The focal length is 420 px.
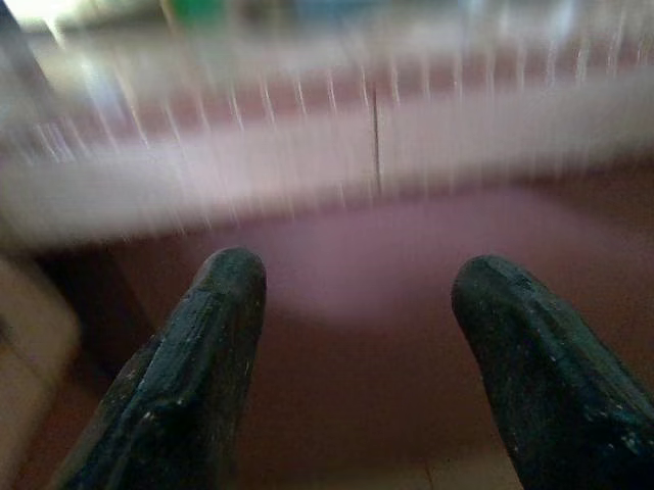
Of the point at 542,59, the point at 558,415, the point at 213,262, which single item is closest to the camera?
the point at 558,415

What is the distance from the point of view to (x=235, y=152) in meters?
0.268

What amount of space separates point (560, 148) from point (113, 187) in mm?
308

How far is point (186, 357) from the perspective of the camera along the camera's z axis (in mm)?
63

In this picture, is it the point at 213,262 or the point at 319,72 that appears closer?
the point at 213,262

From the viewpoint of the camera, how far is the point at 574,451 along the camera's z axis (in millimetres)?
60

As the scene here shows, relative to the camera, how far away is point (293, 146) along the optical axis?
10.59 inches

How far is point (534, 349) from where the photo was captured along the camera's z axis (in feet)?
0.227

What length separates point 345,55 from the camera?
27.6 cm

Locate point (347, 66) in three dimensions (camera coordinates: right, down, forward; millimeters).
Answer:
(11, -110, 257)

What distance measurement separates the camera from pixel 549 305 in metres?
0.074

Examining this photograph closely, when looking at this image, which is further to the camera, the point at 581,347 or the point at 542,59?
the point at 542,59

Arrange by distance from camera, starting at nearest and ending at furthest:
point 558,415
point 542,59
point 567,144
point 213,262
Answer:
point 558,415 < point 213,262 < point 542,59 < point 567,144

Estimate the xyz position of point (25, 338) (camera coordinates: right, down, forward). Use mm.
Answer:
(-213, 66, 287)

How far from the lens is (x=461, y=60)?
245 millimetres

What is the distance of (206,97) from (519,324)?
23.2 centimetres

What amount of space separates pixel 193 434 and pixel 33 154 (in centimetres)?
27.1

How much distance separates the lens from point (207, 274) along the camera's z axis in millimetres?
88

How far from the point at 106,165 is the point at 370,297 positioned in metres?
0.292

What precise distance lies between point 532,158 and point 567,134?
0.026 meters

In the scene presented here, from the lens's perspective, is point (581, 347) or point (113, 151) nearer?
point (581, 347)

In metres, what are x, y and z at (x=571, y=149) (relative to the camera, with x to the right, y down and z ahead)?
(0.171, -0.067, 0.291)
